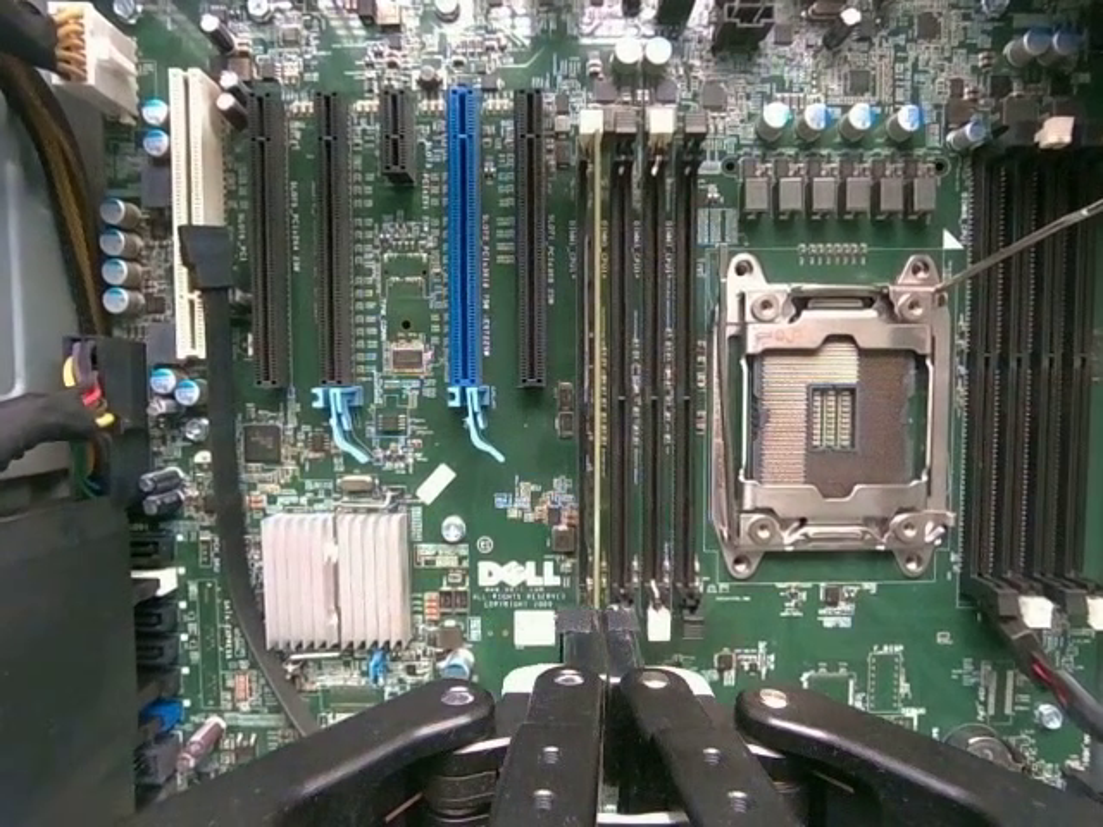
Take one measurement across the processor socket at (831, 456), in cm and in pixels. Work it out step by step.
Real size ≈ 8.3 cm
Opposite edges: (831, 285), (831, 550)
Apparent size = 550 − 285 = 265 px
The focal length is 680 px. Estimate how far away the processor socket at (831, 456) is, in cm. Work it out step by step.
Depth = focal length × real size ÷ apparent size = 680 × 8.3 ÷ 265 = 21.3 cm
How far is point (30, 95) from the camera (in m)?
0.18
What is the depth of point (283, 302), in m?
0.21
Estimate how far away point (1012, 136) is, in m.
0.20
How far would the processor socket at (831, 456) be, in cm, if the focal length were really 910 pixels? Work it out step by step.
Depth = focal length × real size ÷ apparent size = 910 × 8.3 ÷ 265 = 28.5 cm
